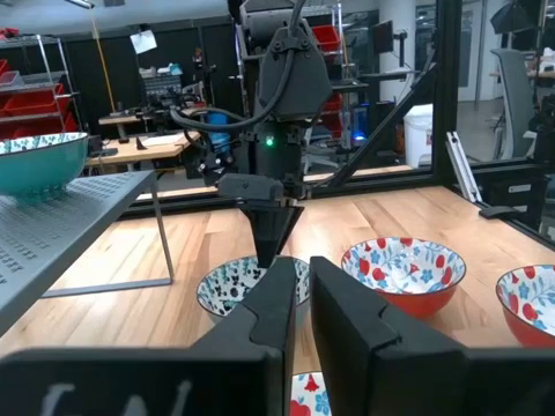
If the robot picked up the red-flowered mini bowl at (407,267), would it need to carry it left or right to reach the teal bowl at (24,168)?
Left.
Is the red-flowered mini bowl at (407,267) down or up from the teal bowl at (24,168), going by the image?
Down.
